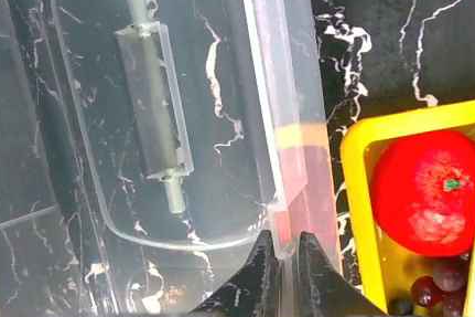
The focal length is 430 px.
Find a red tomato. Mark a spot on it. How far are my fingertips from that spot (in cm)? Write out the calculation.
Where the fingertips would meet: pixel (291, 245), depth ≈ 14.9 cm
Red tomato: pixel (428, 191), depth ≈ 22.8 cm
Ahead = object depth - fingertip depth = 22.8 - 14.9 = 7.9 cm
Right of the fingertips ≈ 7.1 cm
Down from the fingertips ≈ -1.8 cm
Straight-line distance = √(ahead² + right² + down²) = √(7.9² + 7.1² + (-1.8)²) = 10.8 cm
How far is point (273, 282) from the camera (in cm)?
10.7
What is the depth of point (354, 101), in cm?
28.8
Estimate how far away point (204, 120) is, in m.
0.26
